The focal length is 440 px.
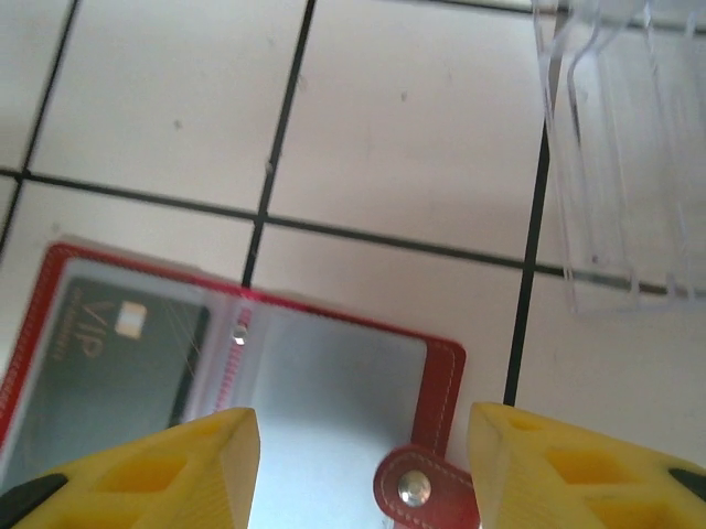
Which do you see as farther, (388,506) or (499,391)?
(499,391)

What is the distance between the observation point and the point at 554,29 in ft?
0.546

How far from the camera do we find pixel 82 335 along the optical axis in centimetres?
16.1

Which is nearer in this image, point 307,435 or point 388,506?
point 388,506

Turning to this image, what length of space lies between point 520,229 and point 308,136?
0.285ft

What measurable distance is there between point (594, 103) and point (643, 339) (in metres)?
0.088

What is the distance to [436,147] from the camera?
0.538 ft

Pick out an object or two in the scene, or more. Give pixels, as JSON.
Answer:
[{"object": "clear rack", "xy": [618, 165]}]

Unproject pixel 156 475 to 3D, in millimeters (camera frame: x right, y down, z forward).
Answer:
(-33, 34, 72)

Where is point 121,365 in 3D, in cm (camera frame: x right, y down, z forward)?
(-8.4, 3.5, 15.8)

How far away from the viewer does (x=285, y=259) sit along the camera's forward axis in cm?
16.1

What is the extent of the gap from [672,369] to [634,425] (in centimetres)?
2.3

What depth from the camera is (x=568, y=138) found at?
160 mm

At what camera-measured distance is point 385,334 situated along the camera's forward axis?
155mm

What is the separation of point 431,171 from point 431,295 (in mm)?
47

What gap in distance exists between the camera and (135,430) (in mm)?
155

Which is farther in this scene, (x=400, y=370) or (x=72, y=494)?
(x=400, y=370)

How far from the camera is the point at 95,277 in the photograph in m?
0.165
